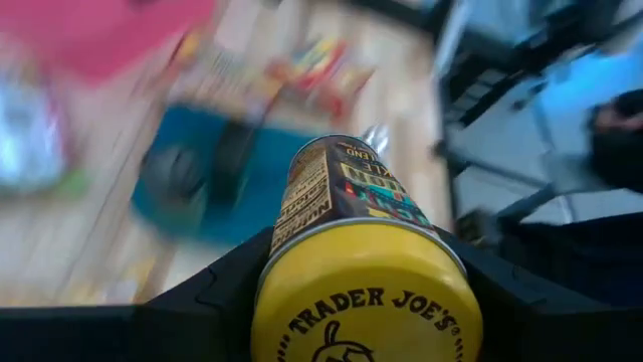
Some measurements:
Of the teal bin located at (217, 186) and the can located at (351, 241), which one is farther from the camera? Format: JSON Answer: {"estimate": "teal bin"}
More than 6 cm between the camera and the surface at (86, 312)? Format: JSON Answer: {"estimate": false}
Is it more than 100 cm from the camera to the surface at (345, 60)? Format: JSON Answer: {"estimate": false}
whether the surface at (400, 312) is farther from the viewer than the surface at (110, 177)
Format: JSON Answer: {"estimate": false}
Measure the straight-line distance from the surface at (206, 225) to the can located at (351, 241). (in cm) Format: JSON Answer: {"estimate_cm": 29.7}
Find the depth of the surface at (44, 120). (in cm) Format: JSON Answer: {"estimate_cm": 30.1}
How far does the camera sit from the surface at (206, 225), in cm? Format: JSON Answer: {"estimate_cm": 33.0}
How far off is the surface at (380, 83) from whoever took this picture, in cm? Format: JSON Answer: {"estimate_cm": 52.9}
